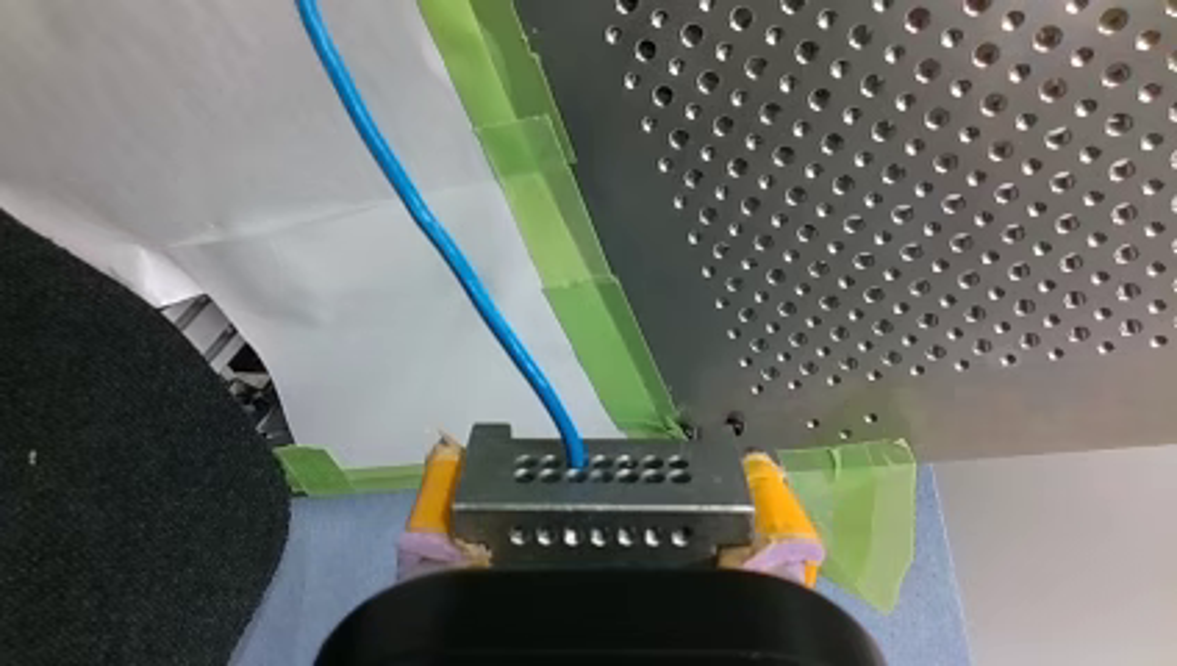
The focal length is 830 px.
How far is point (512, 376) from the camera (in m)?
0.499
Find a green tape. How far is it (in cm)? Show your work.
Position in the image: (850, 478)
Endpoints: (845, 444), (861, 599)
Span in the image = √((861 − 845)² + (599 − 444)²) = 156 px
Physical span ≈ 8.2 cm
Distance = focal length × physical span ÷ span in the image = 830 × 8.2 ÷ 156 = 43.6 cm
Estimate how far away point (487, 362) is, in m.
0.496
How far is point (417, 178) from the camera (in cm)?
41.8
